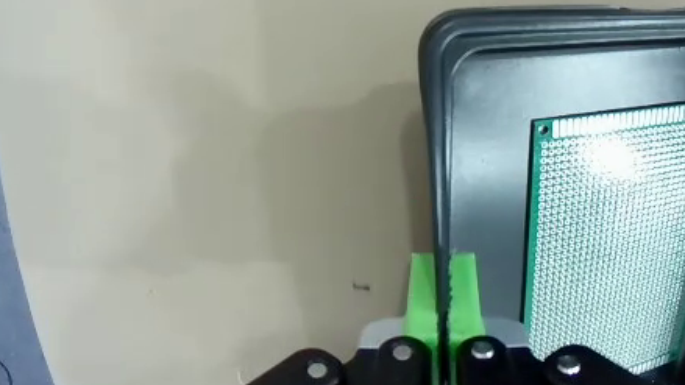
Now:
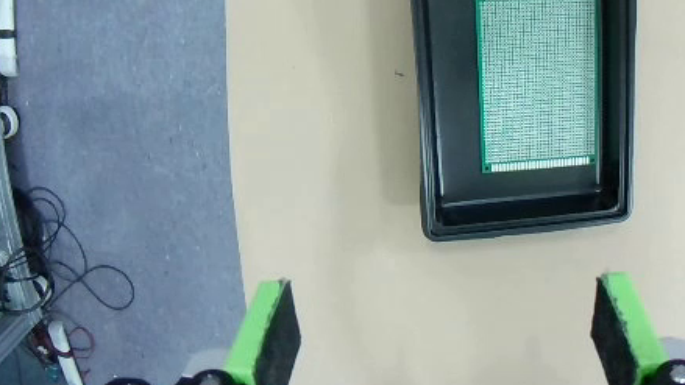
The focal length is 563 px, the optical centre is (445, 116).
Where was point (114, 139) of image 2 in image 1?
out of view
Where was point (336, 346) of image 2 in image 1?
out of view
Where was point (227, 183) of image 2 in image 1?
hidden
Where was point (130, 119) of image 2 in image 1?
out of view
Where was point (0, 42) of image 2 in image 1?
out of view
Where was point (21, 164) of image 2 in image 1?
out of view
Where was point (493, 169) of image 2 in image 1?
out of view
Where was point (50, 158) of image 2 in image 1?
out of view
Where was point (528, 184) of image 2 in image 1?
out of view
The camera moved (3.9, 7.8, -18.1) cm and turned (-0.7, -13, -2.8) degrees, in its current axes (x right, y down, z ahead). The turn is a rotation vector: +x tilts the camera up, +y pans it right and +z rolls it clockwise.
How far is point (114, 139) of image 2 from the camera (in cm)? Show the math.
In image 1: out of view, so can't triangulate
Depth: about 120.1 cm
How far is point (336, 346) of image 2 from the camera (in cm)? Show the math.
In image 1: out of view, so can't triangulate
Depth: about 39.9 cm
